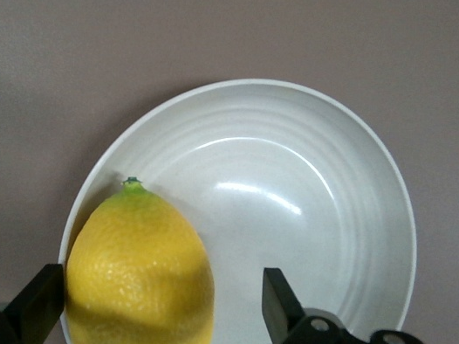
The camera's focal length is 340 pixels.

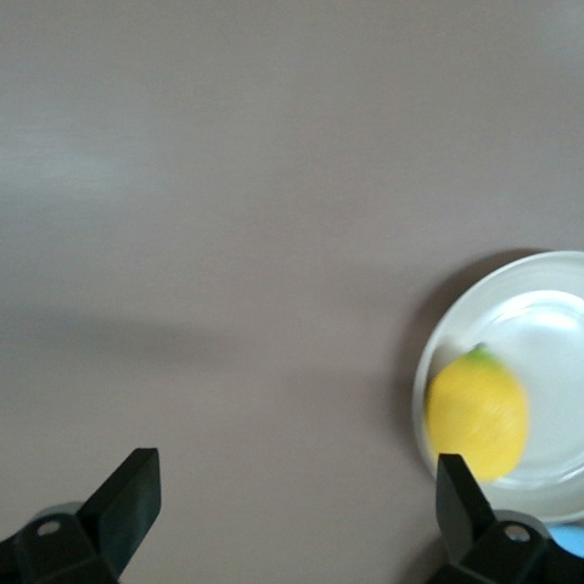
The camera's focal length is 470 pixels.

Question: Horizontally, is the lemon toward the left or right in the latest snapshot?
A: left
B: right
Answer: B

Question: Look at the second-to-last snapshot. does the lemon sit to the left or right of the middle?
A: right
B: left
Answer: B

